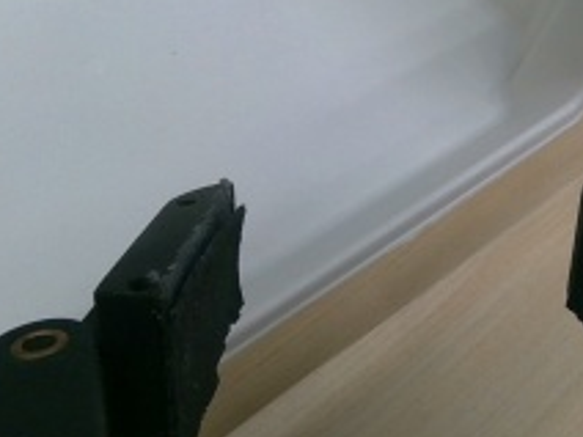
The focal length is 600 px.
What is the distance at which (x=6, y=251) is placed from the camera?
0.179 meters

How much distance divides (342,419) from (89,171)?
0.106 meters

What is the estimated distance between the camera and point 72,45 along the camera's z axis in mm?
217

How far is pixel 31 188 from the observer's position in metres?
0.189

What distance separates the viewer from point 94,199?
0.187 meters

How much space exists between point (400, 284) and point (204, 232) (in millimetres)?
97

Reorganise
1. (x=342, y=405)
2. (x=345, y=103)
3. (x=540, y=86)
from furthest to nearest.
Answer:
(x=345, y=103)
(x=540, y=86)
(x=342, y=405)

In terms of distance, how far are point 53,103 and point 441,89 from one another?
0.131 meters

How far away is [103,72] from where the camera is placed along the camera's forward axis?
211 millimetres

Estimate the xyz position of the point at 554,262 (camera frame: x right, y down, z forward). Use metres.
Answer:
(0.079, 0.013, 0.174)

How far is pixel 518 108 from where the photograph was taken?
0.626 feet

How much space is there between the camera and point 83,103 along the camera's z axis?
0.670ft

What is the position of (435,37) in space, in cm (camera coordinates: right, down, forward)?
(5.4, -6.8, 21.6)

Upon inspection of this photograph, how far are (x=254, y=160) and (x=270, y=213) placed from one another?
0.065 feet

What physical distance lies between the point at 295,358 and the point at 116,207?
0.233 feet

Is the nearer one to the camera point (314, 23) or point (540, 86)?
point (540, 86)

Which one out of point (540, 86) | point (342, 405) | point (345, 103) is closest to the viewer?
point (342, 405)

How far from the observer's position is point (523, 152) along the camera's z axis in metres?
0.173

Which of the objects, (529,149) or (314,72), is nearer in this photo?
(529,149)

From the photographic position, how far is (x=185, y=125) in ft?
0.655

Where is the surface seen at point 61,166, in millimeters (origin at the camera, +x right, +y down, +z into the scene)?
(-70, -17, 193)

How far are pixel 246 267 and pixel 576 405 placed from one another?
0.320 ft
